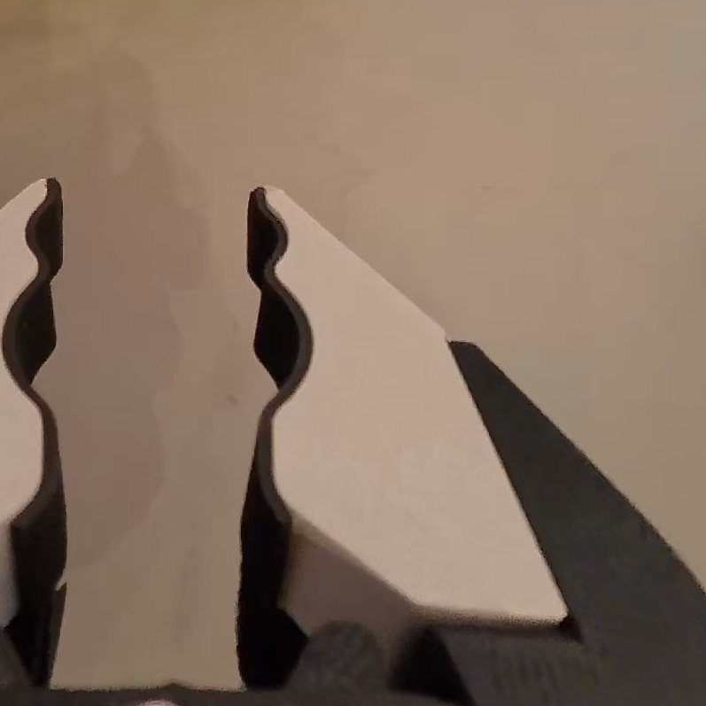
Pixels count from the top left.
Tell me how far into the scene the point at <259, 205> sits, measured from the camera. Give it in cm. 12.9 cm
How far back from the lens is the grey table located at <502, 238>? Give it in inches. 11.7 in
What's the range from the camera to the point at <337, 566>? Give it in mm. 72 mm
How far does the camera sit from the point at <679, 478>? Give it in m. 0.281 m
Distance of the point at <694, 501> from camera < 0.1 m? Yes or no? no
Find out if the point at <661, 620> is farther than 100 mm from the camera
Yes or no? no
